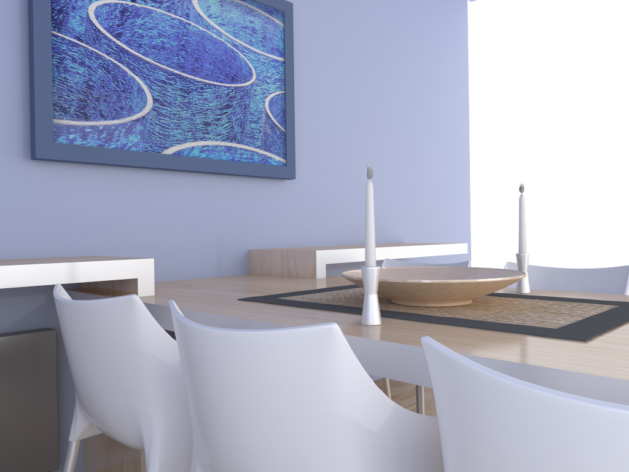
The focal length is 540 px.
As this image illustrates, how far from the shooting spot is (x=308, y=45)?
2971 millimetres

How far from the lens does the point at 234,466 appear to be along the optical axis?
89cm

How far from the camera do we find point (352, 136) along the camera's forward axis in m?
3.23

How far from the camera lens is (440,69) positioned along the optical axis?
12.9 feet

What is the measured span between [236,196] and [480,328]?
172 cm

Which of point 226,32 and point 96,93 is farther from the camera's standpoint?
point 226,32

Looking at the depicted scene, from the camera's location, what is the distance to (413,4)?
12.1 feet

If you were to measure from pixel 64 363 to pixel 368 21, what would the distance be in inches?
101

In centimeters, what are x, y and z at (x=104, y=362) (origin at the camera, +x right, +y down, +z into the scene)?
(-47, 28, 121)

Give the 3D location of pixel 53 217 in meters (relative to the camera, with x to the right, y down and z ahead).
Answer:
(-0.97, -0.07, 2.02)

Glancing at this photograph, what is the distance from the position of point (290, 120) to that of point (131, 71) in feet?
2.84

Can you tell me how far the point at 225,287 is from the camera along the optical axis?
2034 mm

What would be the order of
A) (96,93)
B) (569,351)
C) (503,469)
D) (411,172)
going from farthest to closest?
(411,172)
(96,93)
(569,351)
(503,469)

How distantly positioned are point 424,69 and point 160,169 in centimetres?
221

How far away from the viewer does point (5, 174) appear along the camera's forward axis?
6.24ft

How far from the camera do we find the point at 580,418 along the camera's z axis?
466mm

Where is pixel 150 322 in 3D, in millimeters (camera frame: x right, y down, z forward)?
(-352, 187, 1173)

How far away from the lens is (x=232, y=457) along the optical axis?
2.90 feet

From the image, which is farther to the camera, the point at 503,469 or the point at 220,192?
the point at 220,192

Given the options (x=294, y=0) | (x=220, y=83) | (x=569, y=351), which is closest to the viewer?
(x=569, y=351)

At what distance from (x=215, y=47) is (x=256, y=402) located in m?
2.00

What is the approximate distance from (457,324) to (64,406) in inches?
63.0
